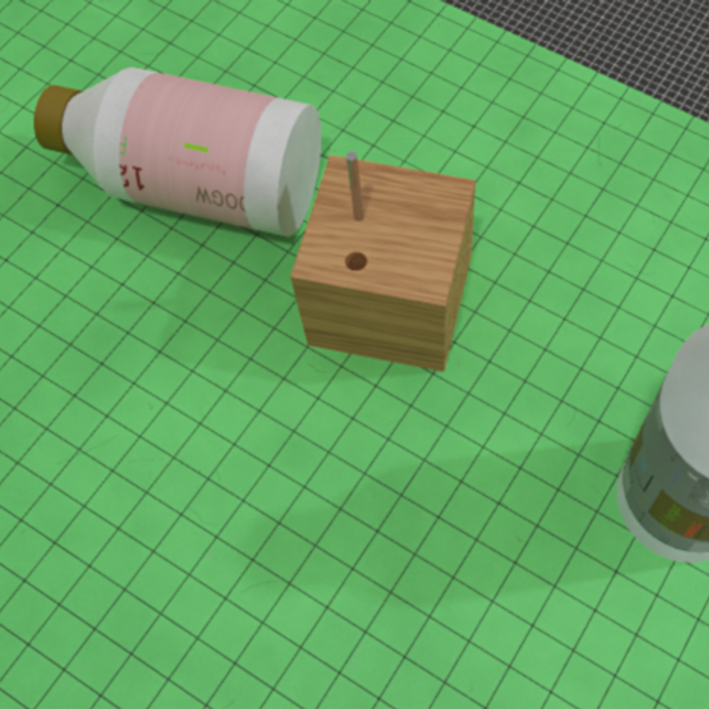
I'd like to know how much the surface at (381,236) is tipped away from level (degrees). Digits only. 0
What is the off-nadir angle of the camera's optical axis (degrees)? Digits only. 27
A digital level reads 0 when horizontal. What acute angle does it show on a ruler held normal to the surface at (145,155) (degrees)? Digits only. 41
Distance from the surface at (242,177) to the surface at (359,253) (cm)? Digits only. 7
